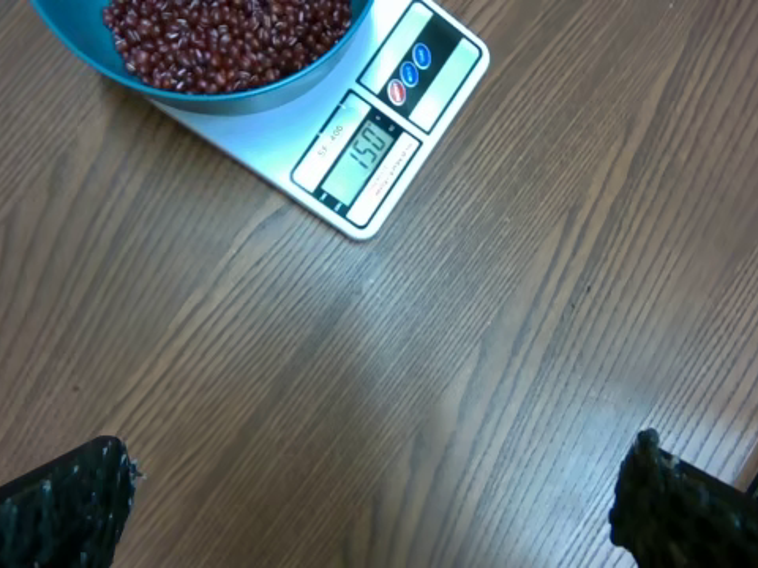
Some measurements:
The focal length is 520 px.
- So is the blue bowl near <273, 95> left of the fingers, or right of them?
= left
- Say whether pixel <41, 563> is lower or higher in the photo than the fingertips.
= lower
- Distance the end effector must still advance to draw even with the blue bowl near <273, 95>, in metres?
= 0.19
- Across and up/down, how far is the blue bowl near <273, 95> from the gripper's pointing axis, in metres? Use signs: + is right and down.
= (-0.05, -0.05)
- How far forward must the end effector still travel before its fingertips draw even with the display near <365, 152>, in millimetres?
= 247
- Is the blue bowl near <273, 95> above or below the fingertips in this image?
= above
